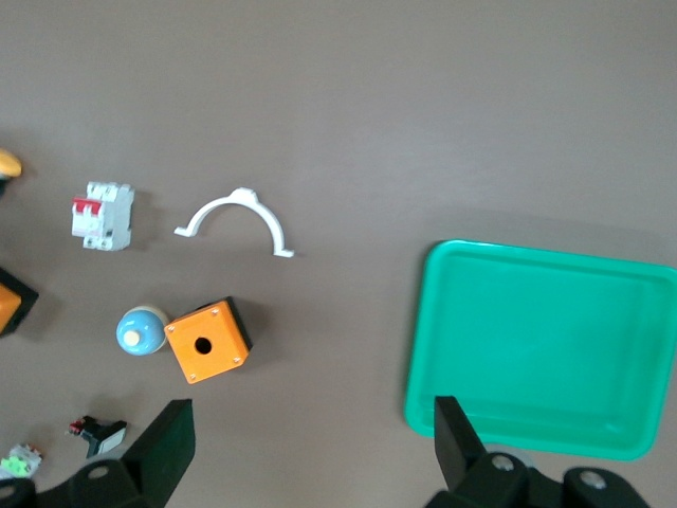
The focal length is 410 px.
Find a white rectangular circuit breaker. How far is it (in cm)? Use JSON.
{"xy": [102, 214], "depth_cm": 46.9}
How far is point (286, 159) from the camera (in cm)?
52.2
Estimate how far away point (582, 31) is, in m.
0.498
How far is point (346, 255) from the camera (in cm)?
53.6
